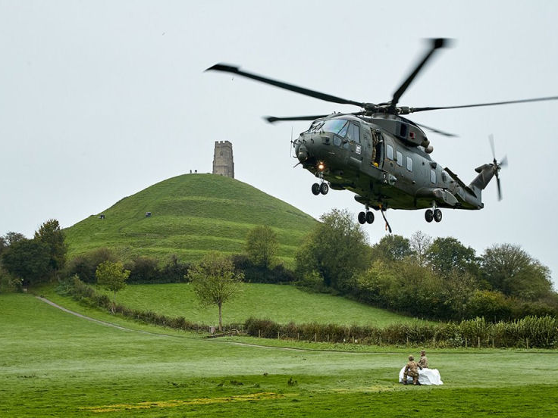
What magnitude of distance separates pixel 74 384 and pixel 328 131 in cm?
1902

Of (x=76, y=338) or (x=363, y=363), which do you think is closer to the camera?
(x=363, y=363)

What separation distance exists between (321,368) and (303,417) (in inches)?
788

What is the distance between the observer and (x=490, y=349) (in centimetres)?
5809

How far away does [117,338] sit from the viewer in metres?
72.8

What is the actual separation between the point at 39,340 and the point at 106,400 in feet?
147

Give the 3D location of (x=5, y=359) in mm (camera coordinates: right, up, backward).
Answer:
(-20454, -11260, -53314)

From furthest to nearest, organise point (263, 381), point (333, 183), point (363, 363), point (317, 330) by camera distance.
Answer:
point (317, 330) > point (363, 363) > point (263, 381) > point (333, 183)

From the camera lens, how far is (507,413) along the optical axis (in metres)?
24.5

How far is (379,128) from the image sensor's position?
3089 cm

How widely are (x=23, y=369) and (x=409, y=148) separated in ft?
97.7

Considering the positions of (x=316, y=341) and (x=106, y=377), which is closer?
(x=106, y=377)

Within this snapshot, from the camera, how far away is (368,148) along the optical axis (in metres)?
29.4

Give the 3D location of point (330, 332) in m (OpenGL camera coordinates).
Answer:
(5.10, -12.08, -69.88)

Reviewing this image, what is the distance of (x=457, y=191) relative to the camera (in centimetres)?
3581

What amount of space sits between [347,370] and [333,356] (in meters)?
14.2

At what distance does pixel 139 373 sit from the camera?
138 feet

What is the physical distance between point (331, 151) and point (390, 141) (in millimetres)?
4071

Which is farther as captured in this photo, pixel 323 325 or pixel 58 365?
pixel 323 325

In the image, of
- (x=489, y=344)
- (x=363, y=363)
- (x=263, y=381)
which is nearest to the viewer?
(x=263, y=381)

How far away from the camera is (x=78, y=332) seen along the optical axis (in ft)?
260

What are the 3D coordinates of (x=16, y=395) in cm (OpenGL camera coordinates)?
(-1170, -832, -3172)

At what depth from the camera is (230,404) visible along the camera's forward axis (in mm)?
28079
